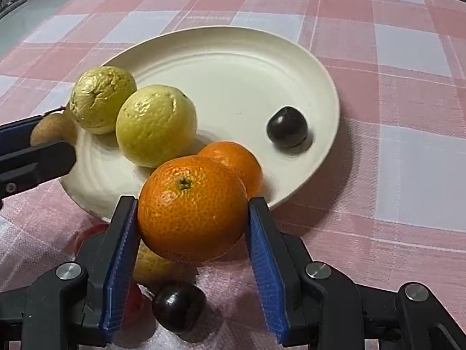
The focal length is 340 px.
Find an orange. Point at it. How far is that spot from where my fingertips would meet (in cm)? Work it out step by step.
Where the fingertips would meet: at (195, 218), depth ≈ 12.9 cm
Orange: at (192, 212), depth ≈ 10.3 cm
Ahead = object depth − fingertip depth = 10.3 − 12.9 = -2.6 cm
Right of the fingertips ≈ -0.1 cm
Down from the fingertips ≈ -0.9 cm
Total distance = √(ahead² + right² + down²) = √((-2.6)² + (-0.1)² + (-0.9)²) = 2.8 cm
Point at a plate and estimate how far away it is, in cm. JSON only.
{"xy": [238, 76], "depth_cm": 26.6}
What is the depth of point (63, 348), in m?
0.052
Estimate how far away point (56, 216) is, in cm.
21.0
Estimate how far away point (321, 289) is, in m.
0.070
